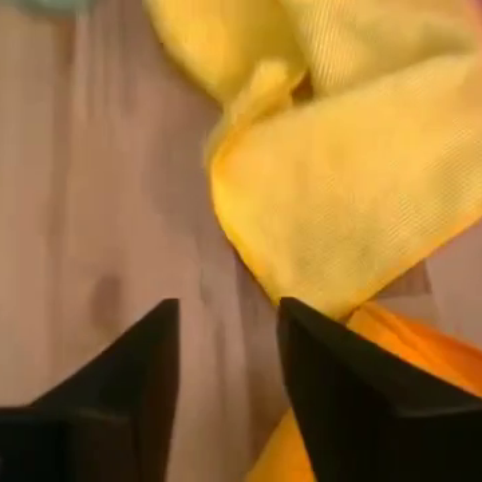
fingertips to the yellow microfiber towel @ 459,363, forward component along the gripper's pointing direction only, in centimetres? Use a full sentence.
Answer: Depth-wise, along the approach, the yellow microfiber towel @ 459,363 lies in front of the fingers by 4.6 centimetres.
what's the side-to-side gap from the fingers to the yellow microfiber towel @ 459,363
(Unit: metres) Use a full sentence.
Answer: The lateral move that lines the hand up with the yellow microfiber towel @ 459,363 is 0.093 metres right.
